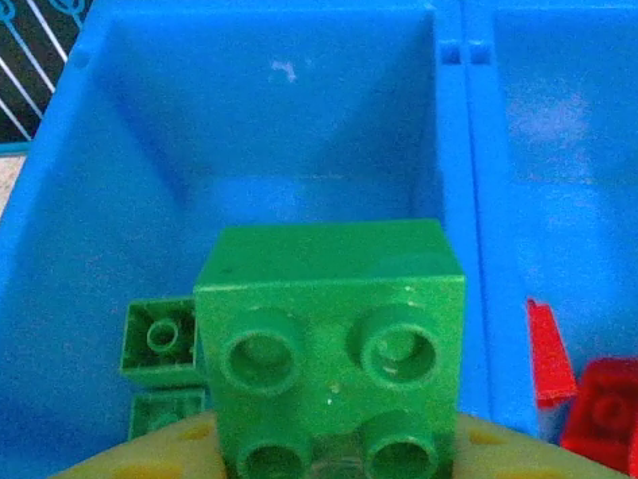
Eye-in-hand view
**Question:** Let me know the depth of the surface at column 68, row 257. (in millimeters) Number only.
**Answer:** 191

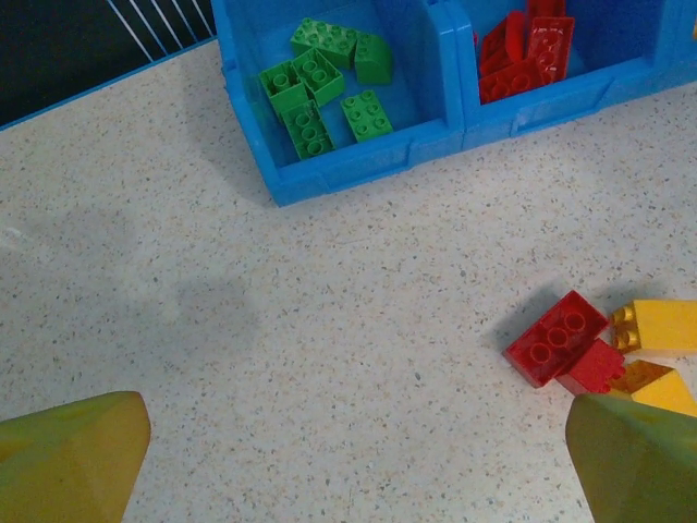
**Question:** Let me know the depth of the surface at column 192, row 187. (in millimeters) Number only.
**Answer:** 392

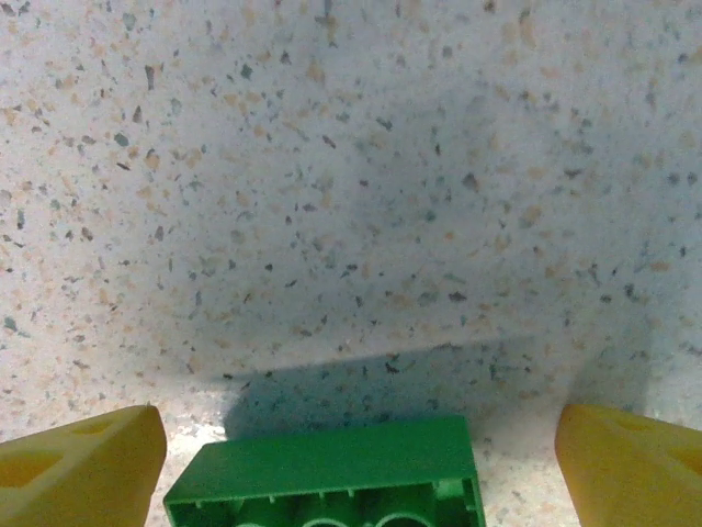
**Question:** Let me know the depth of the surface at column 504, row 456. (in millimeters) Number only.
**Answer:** 100

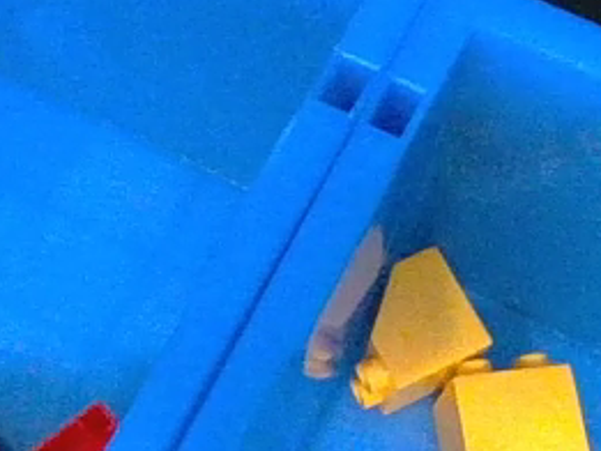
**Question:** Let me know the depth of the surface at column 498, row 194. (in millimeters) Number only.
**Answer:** 226

